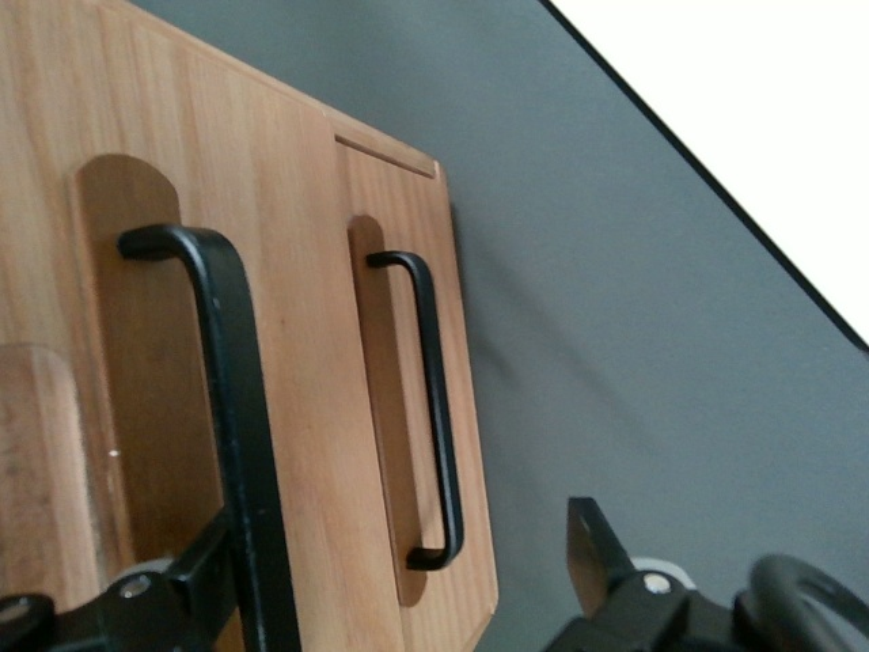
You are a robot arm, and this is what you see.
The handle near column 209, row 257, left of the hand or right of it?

Left.

